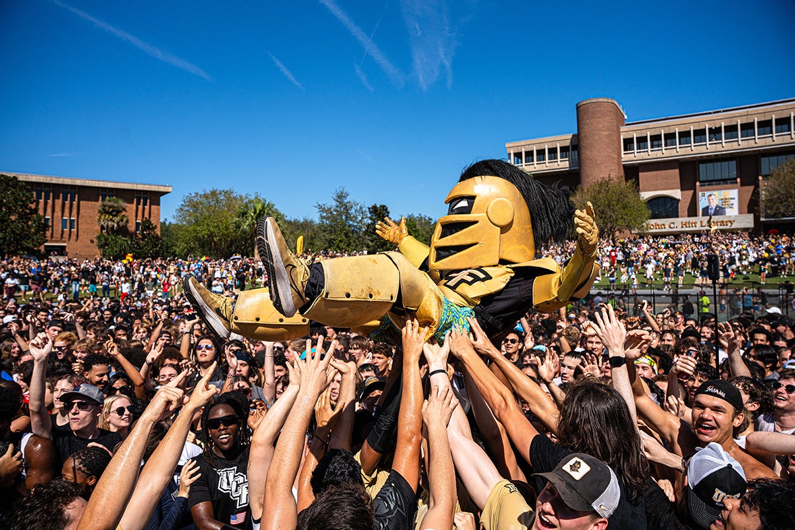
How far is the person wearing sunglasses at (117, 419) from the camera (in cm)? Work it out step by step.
Edges: (123, 394), (112, 432)
True size ≈ 31.6 cm
Size in the image = √((123 − 112)² + (432 − 394)²) = 40 px
Focal length ≈ 530 px
Depth = focal length × true size / size in the image = 530 × 31.6 / 40 = 418.7 cm
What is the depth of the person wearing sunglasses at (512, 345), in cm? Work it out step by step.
Edges: (516, 330), (512, 363)
True size ≈ 40.7 cm
Size in the image = √((516 − 512)² + (363 − 330)²) = 33 px
Depth = focal length × true size / size in the image = 530 × 40.7 / 33 = 653.7 cm
